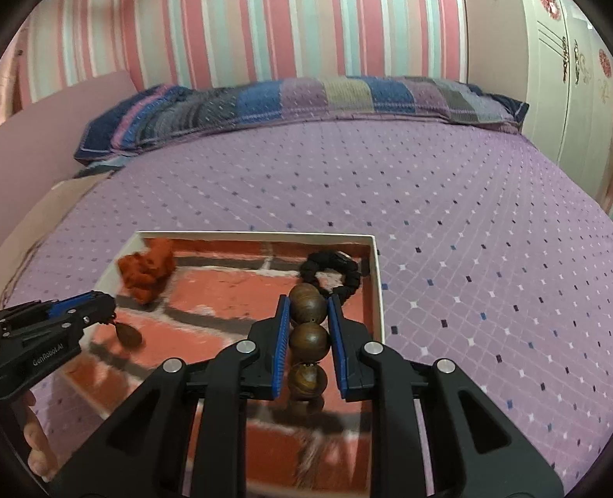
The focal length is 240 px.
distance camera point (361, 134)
It's roughly 23.6 in from the lens.

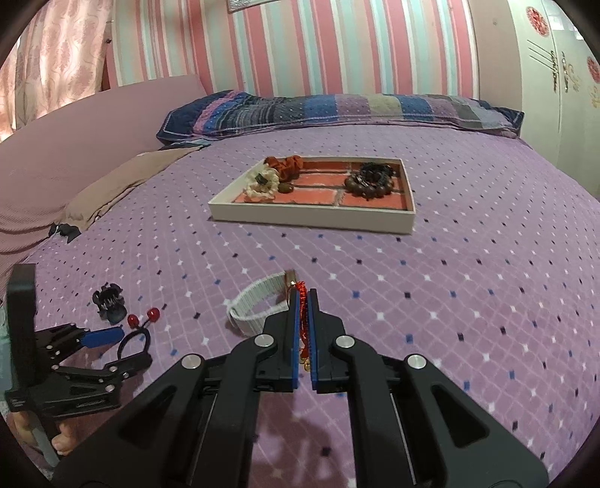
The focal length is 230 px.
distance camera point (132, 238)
It's roughly 14.9 in from the lens.

